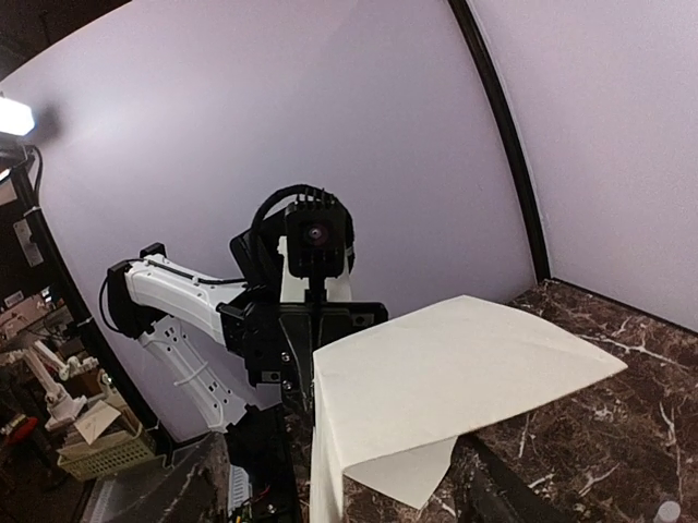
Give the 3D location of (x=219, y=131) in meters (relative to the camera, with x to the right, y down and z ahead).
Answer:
(-0.224, -0.247, 0.651)

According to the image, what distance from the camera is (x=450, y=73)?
73.3 cm

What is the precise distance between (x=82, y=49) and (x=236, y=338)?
67.3 cm

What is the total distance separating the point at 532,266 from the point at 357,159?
1.756 ft

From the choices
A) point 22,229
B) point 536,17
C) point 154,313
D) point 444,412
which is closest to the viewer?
point 444,412

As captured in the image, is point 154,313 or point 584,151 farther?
point 584,151

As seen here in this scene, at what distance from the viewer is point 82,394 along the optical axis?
1224 mm

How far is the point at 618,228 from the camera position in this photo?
581mm

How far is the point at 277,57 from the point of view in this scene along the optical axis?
0.65 meters

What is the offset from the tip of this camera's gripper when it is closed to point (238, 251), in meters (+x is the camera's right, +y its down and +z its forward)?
(-0.094, -0.062, 0.246)

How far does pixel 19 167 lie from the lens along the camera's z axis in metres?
0.54

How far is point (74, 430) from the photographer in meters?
0.72

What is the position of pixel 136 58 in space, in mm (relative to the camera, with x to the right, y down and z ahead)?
(-392, -397, 579)

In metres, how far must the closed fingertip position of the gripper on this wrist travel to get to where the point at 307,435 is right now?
0.63

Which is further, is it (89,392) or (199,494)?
(89,392)

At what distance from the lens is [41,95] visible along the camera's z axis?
0.54 meters

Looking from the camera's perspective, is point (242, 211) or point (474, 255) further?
point (474, 255)

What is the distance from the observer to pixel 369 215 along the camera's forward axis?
755 mm

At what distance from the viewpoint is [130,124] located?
1.987 feet

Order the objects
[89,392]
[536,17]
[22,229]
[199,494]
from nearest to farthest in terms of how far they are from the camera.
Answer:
[199,494], [536,17], [22,229], [89,392]

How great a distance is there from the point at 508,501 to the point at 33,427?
312.2 cm

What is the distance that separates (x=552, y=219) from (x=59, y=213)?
1.07m

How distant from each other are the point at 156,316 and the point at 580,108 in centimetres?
80.2

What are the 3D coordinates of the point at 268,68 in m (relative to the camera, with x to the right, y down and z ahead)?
(-0.135, -0.375, 0.647)

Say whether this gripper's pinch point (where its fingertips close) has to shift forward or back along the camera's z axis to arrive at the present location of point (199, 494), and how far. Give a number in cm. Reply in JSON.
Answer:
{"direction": "back", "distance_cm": 2.3}

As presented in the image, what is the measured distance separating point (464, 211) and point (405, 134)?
0.718 feet

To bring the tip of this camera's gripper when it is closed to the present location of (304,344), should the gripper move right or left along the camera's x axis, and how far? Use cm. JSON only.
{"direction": "left", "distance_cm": 2.0}
